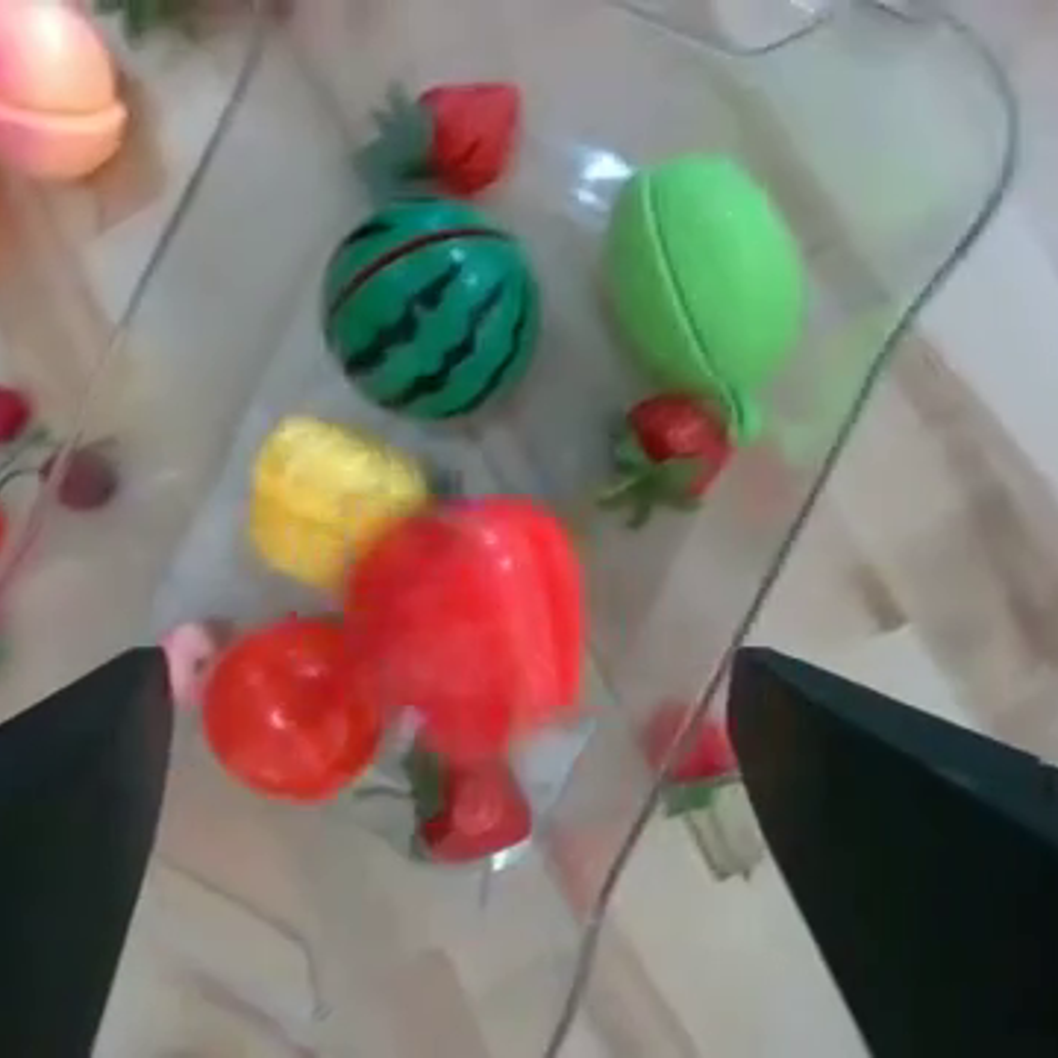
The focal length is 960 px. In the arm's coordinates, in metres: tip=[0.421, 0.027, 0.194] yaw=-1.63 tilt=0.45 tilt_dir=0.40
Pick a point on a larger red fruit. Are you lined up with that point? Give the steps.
Larger red fruit: pixel (465, 621)
Spot straight below the gripper: (546, 618)
Offset right in the picture ≈ -0.021 m
Offset up in the picture ≈ 0.000 m
Picture right, in the arm's axes = (cos(yaw), sin(yaw)) = (cos(-1.63), sin(-1.63)) = (-0.059, -0.998)
Picture up, in the arm's axes = (-sin(yaw), cos(yaw)) = (0.998, -0.059)
Move = offset right × picture right + offset up × picture up = -0.021 × (-0.059, -0.998) + 0.000 × (0.998, -0.059) = (0.001, 0.021) m
Target = tip + move = (0.421, 0.027) + (0.001, 0.021) = (0.422, 0.048) m
Distance to move = √(0.001² + 0.021²) = 0.021 m
Lined up (within 0.02 m)? 0.021 ≥ 0.02, so no
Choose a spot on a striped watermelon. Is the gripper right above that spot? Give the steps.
Striped watermelon: pixel (427, 307)
Spot straight below the gripper: (546, 618)
Offset right in the picture ≈ -0.031 m
Offset up in the picture ≈ 0.083 m
Picture right, in the arm's axes = (cos(yaw), sin(yaw)) = (cos(-1.63), sin(-1.63)) = (-0.059, -0.998)
Picture up, in the arm's axes = (-sin(yaw), cos(yaw)) = (0.998, -0.059)
Move = offset right × picture right + offset up × picture up = -0.031 × (-0.059, -0.998) + 0.083 × (0.998, -0.059) = (0.085, 0.026) m
Target = tip + move = (0.421, 0.027) + (0.085, 0.026) = (0.506, 0.053) m
Distance to move = √(0.085² + 0.026²) = 0.089 m
Lined up (within 0.02 m)? 0.089 ≥ 0.02, so no
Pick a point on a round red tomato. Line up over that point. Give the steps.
Round red tomato: pixel (289, 706)
Spot straight below the gripper: (546, 618)
Offset right in the picture ≈ -0.073 m
Offset up in the picture ≈ -0.026 m
Picture right, in the arm's axes = (cos(yaw), sin(yaw)) = (cos(-1.63), sin(-1.63)) = (-0.059, -0.998)
Picture up, in the arm's axes = (-sin(yaw), cos(yaw)) = (0.998, -0.059)
Move = offset right × picture right + offset up × picture up = -0.073 × (-0.059, -0.998) + (-0.026) × (0.998, -0.059) = (-0.022, 0.074) m
Target = tip + move = (0.421, 0.027) + (-0.022, 0.074) = (0.399, 0.101) m
Distance to move = √((-0.022)² + 0.074²) = 0.077 m
Lined up already (within 0.02 m)? 0.077 ≥ 0.02, so no
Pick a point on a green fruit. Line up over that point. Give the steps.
Green fruit: pixel (706, 280)
Spot straight below the gripper: (546, 618)
Offset right in the picture ≈ 0.043 m
Offset up in the picture ≈ 0.091 m
Picture right, in the arm's axes = (cos(yaw), sin(yaw)) = (cos(-1.63), sin(-1.63)) = (-0.059, -0.998)
Picture up, in the arm's axes = (-sin(yaw), cos(yaw)) = (0.998, -0.059)
Move = offset right × picture right + offset up × picture up = 0.043 × (-0.059, -0.998) + 0.091 × (0.998, -0.059) = (0.088, -0.048) m
Target = tip + move = (0.421, 0.027) + (0.088, -0.048) = (0.509, -0.021) m
Distance to move = √(0.088² + (-0.048)²) = 0.100 m
Lined up already (within 0.02 m)? 0.100 ≥ 0.02, so no
